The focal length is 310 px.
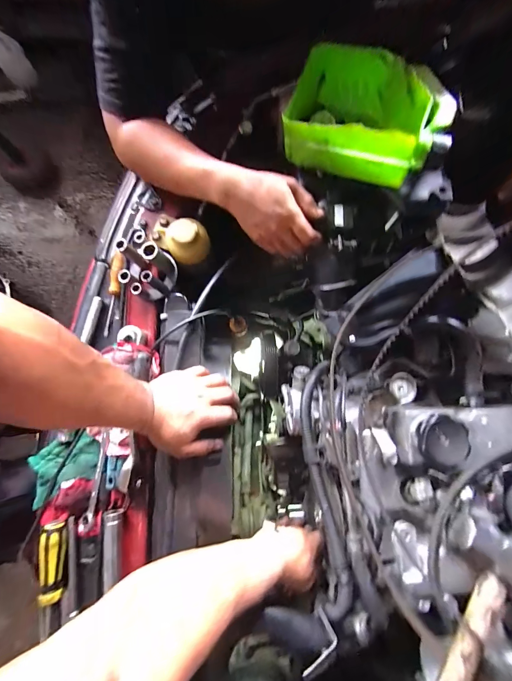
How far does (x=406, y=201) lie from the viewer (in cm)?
46.1

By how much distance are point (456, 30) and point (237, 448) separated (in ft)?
3.883

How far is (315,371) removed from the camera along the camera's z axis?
19.07 inches

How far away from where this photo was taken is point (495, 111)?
0.546 meters

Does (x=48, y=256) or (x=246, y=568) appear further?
(x=48, y=256)

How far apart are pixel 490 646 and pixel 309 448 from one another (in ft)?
1.025

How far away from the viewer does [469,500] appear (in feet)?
1.294

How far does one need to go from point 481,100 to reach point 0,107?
7.785 feet

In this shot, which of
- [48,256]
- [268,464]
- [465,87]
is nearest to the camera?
[465,87]

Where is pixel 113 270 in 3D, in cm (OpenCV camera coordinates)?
(-25.6, -12.6, 55.3)

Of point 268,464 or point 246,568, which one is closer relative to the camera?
point 246,568

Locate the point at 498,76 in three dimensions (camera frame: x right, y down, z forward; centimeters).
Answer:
(39.6, -43.0, 50.4)

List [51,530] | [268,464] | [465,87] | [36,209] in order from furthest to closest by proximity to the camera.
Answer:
[36,209] > [268,464] > [465,87] > [51,530]

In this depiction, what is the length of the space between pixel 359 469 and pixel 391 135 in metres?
0.441

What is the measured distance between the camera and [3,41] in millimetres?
1712

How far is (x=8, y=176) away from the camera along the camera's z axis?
1.947 m

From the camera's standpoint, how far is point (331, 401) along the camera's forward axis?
1.491ft

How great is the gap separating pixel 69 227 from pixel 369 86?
1.732 m

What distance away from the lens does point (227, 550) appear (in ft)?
1.281

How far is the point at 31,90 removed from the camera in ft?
6.076

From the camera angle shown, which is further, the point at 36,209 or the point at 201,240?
the point at 36,209

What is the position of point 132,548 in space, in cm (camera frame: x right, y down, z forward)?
(-17.4, 29.5, 42.9)

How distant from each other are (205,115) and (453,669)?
2.984 feet
